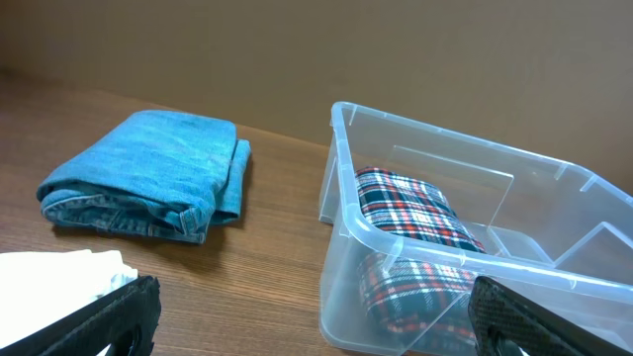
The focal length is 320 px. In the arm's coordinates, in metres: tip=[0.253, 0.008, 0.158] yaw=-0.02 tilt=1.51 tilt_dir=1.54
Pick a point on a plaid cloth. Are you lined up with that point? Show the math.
Plaid cloth: pixel (406, 208)
Where the gripper would land if lowered vertically: below the image
Offset right in the image ≈ 0.131 m
Offset up in the image ≈ 0.236 m
Image right, in the arm's axes = (cos(yaw), sin(yaw)) = (cos(-0.02), sin(-0.02)) = (1.000, -0.020)
Image up, in the arm's axes = (-sin(yaw), cos(yaw)) = (0.020, 1.000)
Move = offset right × image right + offset up × image up = 0.131 × (1.000, -0.020) + 0.236 × (0.020, 1.000) = (0.136, 0.233) m
New position = tip + move = (0.253, 0.008) + (0.136, 0.233) = (0.389, 0.241) m
Distance to move = √(0.136² + 0.233²) = 0.270 m
Lined up (within 0.02 m)? 0.270 ≥ 0.02, so no
